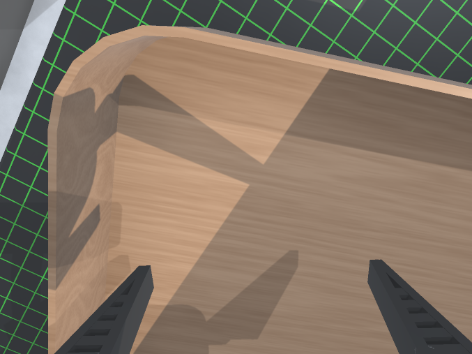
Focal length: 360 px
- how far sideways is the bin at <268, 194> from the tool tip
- right 0.5 centimeters
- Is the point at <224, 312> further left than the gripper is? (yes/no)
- yes
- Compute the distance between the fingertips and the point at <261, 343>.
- 10.1 centimeters
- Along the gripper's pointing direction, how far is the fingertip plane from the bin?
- 4.8 centimeters
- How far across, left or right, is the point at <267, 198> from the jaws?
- right 0.5 centimeters
